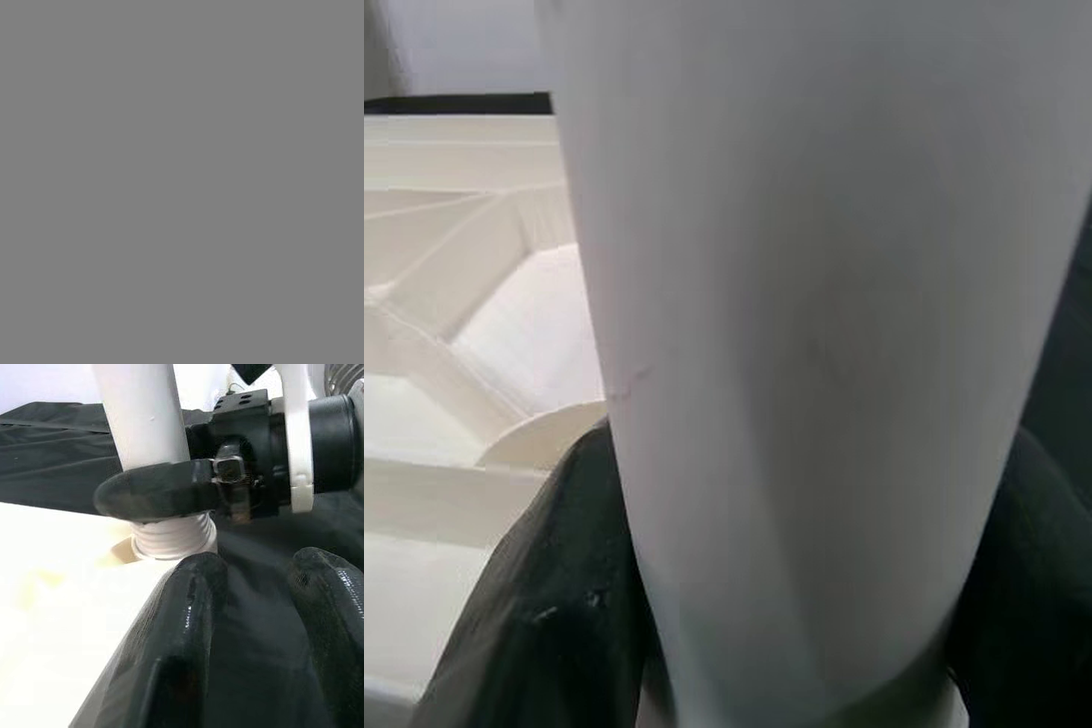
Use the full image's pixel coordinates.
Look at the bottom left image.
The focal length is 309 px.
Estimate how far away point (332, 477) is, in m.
0.138
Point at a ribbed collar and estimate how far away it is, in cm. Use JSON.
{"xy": [171, 535], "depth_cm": 15.5}
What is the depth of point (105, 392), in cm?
12.6
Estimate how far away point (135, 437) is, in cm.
13.2
